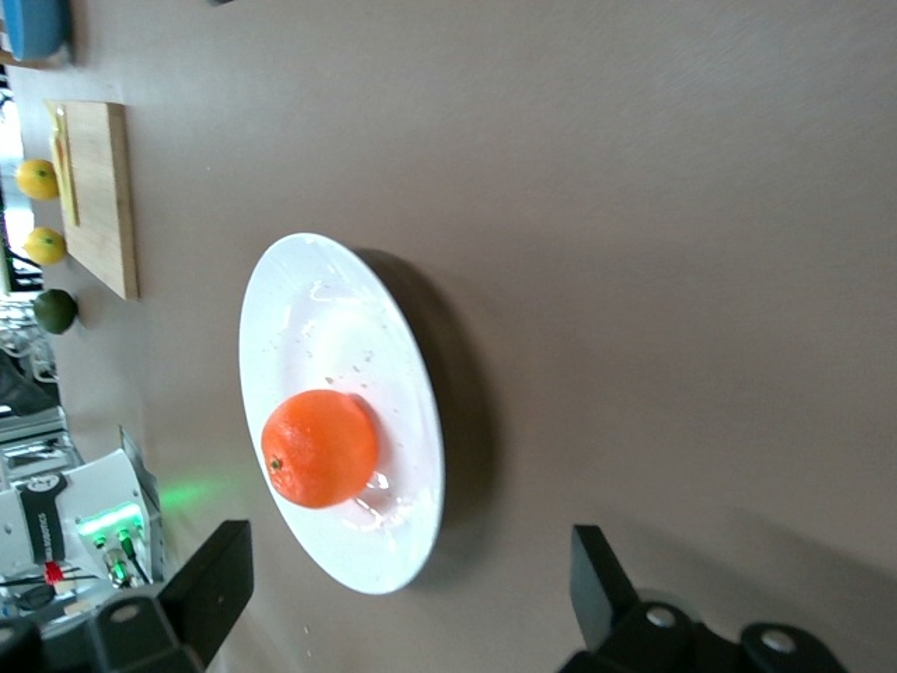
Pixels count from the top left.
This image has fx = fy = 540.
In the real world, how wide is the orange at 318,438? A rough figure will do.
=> That'd be about 7 cm.
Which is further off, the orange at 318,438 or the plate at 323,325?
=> It would be the plate.
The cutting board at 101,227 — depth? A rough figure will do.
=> About 73 cm.
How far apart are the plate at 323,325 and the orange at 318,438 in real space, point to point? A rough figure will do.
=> Best guess: 8 cm.
